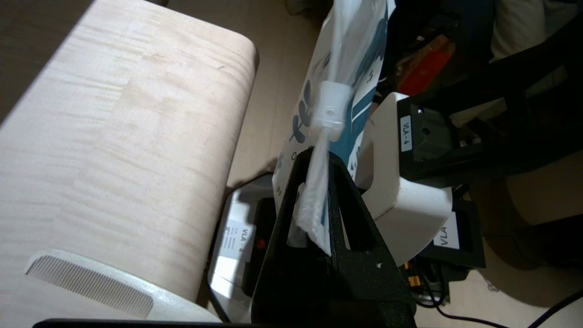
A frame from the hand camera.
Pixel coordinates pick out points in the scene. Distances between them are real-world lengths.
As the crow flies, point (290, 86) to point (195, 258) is one hundred seventeen centimetres.
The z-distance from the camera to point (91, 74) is thirty-two centimetres.
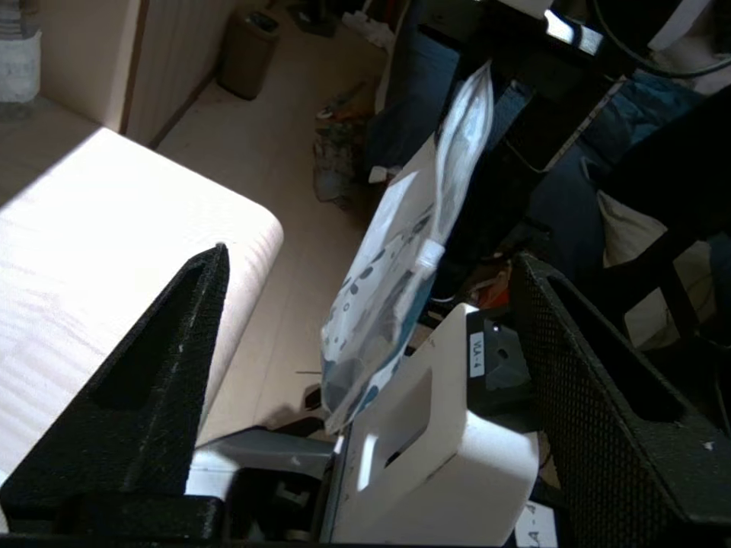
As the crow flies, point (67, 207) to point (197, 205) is eleven centimetres.
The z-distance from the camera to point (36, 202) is thirty-seven centimetres.
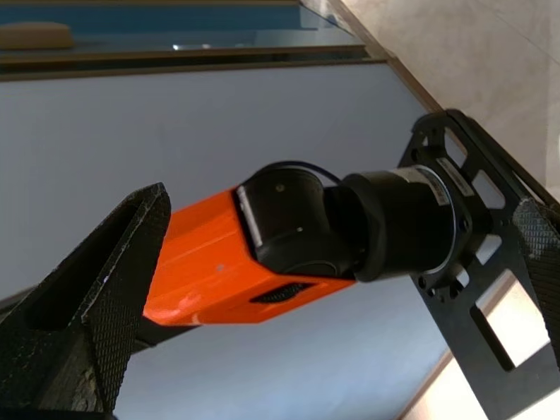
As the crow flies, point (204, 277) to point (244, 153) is eighty centimetres.
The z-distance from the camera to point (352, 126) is one hundred eighteen centimetres.
